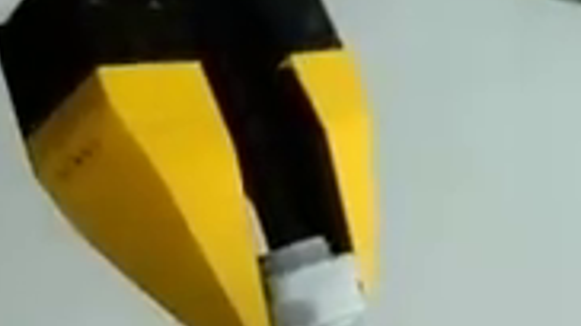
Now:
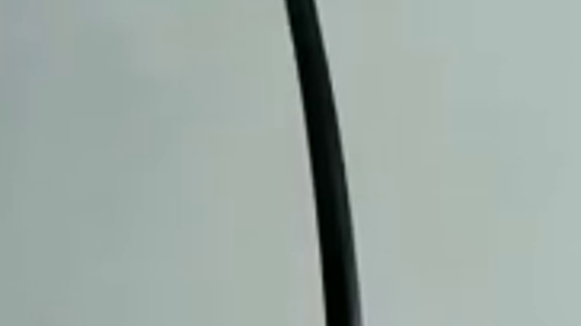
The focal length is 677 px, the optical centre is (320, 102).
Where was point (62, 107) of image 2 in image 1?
hidden
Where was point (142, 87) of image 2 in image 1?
hidden
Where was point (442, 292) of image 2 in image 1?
out of view
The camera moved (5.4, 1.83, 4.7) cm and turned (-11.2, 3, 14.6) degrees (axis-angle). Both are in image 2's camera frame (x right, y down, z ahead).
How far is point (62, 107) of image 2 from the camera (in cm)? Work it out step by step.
Same point in image 1: hidden, so can't triangulate
Depth ≈ 30.4 cm
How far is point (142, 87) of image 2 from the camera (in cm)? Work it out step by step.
Same point in image 1: hidden, so can't triangulate
Depth ≈ 32.4 cm
